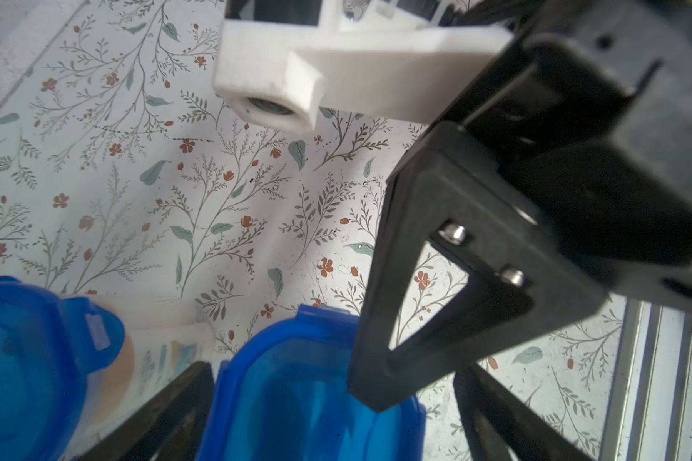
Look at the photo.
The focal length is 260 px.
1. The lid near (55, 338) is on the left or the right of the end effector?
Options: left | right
left
